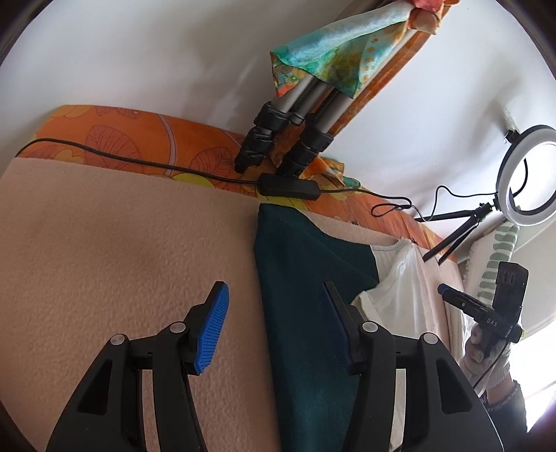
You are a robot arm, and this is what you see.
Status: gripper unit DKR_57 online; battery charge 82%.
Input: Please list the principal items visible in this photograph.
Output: Dark green cloth, white fabric, ring light, black poles, cable, patterned fabric
Input: Which has the larger depth value, the dark green garment at 306,306 or pixel 248,219?
Output: Pixel 248,219, by depth.
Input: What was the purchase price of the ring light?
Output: The price of the ring light cannot be determined from the photograph.
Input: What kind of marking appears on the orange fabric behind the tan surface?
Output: The orange fabric bears a printed pattern of leaf-like or floral shapes.
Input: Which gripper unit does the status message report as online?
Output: The status message reports that gripper unit DKR_57 is online.
Input: So how far away from us is the point at 316,138 in this picture?
Output: Around 184 mm.
